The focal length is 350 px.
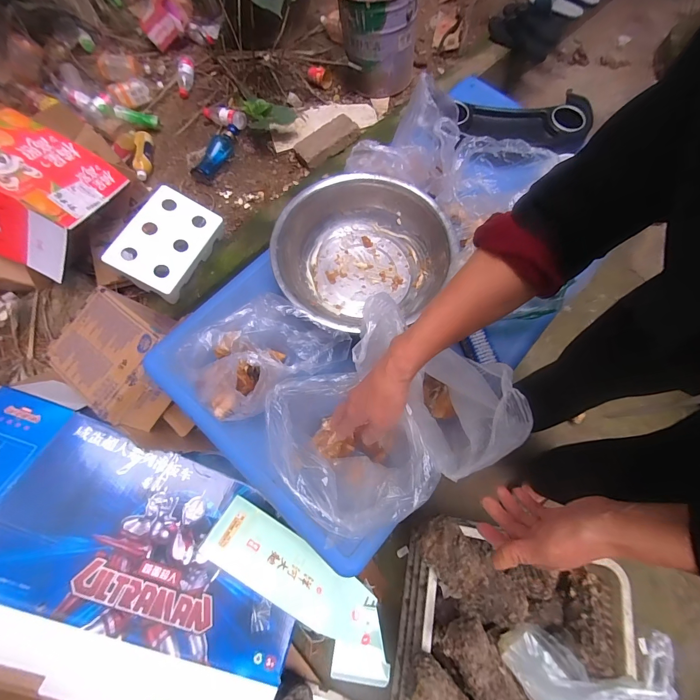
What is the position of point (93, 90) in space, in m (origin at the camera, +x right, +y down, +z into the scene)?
(-0.961, -0.982, 1.310)

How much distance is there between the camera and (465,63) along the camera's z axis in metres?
1.279

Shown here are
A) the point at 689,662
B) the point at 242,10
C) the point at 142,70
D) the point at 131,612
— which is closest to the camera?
the point at 131,612

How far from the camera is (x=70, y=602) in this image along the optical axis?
67.8 centimetres

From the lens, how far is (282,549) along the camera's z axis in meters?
0.764

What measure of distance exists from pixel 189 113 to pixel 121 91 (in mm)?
270

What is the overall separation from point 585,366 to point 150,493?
0.940 metres

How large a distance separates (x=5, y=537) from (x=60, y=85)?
1.504 m

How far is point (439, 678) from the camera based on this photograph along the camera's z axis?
642 mm

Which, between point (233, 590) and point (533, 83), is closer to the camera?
point (233, 590)

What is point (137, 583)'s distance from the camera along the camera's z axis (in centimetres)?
73.7

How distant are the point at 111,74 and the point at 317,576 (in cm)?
182.6

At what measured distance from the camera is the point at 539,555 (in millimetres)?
342

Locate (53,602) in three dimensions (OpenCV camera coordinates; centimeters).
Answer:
(-53.9, 45.7, 66.9)

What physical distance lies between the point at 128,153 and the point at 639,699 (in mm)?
1853

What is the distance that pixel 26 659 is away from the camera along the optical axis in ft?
2.093

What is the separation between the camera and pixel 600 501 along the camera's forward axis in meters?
0.352

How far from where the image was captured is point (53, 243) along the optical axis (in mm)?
848

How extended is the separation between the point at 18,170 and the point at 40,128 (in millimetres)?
193

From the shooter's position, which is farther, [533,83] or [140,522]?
[533,83]

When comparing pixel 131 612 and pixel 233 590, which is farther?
pixel 233 590

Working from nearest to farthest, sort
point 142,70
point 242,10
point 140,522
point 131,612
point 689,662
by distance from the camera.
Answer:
point 131,612 < point 140,522 < point 689,662 < point 242,10 < point 142,70

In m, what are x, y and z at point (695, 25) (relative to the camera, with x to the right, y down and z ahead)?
(1.418, -1.335, 1.378)
